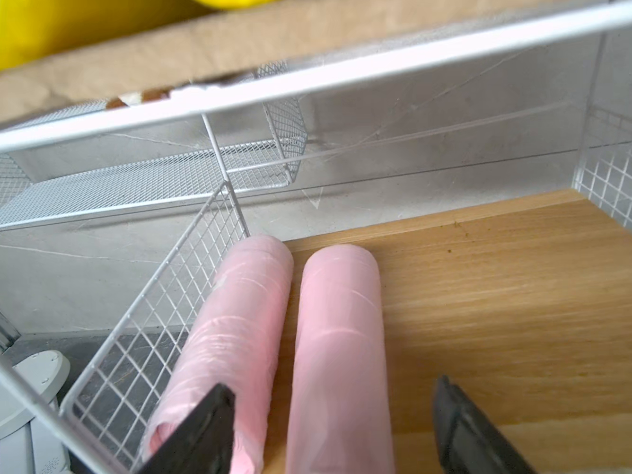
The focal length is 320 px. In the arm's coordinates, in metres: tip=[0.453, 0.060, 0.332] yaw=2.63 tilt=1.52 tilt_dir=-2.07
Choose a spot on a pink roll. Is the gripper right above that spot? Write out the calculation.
Pink roll: at (338, 431)
Where the gripper would land: (341, 397)
Gap right in the picture ~ -0.005 m
Gap up in the picture ~ 0.004 m
Picture right, in the arm's axes = (cos(yaw), sin(yaw)) = (cos(2.63), sin(2.63)) = (-0.872, 0.490)
Picture up, in the arm's axes = (-sin(yaw), cos(yaw)) = (-0.490, -0.872)
Move = gap right * picture right + gap up * picture up = -0.005 * (-0.872, 0.490) + 0.004 * (-0.490, -0.872) = (0.002, -0.006) m
New position = tip + move = (0.453, 0.060) + (0.002, -0.006) = (0.455, 0.054) m
Distance to move = sqrt(0.002**2 + (-0.006)**2) = 0.006 m
Lined up (within 0.02 m)? 0.006 < 0.02, so yes
